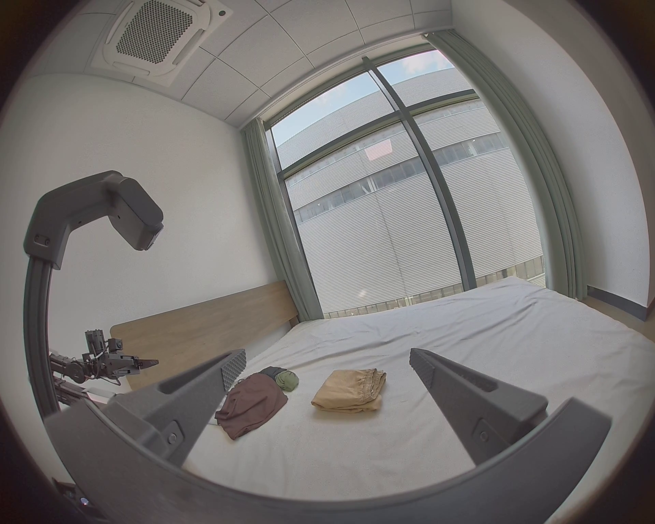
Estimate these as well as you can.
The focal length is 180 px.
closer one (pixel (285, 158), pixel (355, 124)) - pixel (355, 124)
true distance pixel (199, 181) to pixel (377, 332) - 185 centimeters
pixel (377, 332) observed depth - 104 centimeters
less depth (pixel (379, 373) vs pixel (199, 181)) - pixel (379, 373)
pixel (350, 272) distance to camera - 166 centimeters
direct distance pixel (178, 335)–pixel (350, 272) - 143 centimeters
